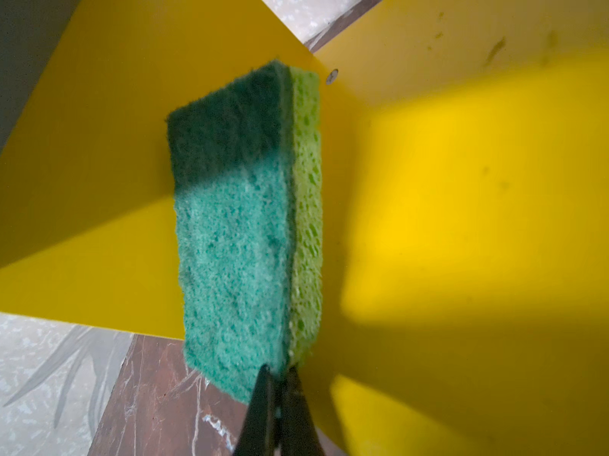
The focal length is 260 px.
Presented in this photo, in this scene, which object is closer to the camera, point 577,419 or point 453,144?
point 577,419

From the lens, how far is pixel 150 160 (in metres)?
0.120

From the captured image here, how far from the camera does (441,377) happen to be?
0.241 ft

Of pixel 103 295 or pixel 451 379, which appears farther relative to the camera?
pixel 103 295

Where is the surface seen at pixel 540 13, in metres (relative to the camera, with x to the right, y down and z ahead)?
(0.070, -0.061, 0.088)

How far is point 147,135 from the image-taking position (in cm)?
11.9

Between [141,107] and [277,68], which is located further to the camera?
[141,107]

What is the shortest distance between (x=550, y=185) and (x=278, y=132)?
70 millimetres

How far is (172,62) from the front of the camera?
126 millimetres

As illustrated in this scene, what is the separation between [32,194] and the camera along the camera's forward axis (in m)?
0.092

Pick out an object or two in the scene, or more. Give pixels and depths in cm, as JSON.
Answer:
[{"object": "green sponge", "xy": [234, 236], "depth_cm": 9.0}]

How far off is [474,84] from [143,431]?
324 millimetres

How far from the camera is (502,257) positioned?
0.073 metres

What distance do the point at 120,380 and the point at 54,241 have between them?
0.324m

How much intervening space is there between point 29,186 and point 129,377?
0.971 feet

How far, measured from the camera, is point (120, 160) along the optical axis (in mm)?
111

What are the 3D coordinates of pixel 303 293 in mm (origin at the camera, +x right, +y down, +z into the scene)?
(-1, 20, 83)

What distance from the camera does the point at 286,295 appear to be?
79 millimetres
